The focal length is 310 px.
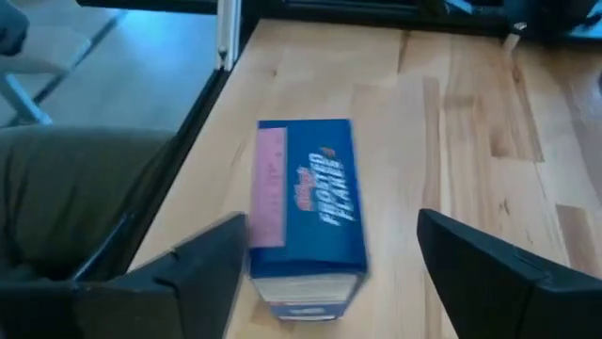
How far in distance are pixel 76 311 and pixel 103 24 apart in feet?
6.884

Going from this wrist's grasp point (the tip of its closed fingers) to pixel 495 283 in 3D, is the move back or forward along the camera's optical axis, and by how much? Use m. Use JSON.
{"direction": "back", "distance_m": 0.041}

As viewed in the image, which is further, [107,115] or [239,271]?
[107,115]

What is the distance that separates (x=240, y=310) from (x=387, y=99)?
23.5cm

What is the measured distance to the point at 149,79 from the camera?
1350mm

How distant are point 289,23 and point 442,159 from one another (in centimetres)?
26.7

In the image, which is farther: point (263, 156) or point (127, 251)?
point (127, 251)

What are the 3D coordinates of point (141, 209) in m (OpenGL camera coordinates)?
(-0.138, -0.033, -0.253)

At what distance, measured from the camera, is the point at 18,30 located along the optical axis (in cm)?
34.5

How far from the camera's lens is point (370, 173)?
26.3 centimetres

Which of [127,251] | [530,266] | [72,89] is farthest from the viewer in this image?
[72,89]

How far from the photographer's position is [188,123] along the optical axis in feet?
1.003

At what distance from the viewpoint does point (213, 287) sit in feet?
0.249

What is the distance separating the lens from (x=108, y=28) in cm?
161.0

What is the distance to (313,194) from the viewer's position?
0.114 m

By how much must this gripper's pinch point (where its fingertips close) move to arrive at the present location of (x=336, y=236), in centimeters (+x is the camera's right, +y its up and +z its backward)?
(0.0, -0.4, 0.5)

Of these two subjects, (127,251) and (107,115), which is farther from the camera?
(107,115)

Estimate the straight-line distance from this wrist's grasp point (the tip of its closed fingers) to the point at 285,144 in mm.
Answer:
39

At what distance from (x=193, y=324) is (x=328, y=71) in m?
0.314

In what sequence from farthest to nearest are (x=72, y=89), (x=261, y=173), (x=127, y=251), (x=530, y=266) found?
(x=72, y=89) > (x=127, y=251) > (x=261, y=173) > (x=530, y=266)

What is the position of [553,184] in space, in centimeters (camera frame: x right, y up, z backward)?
(20.3, -1.2, -24.9)

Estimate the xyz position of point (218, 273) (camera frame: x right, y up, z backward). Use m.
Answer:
(-0.023, -0.027, -0.078)

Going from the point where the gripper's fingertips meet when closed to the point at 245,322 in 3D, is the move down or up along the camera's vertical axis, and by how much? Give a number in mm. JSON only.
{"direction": "down", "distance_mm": 84}

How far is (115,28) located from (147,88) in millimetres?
589

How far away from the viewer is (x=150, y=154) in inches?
12.33

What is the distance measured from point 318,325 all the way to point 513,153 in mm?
221

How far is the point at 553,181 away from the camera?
250 millimetres
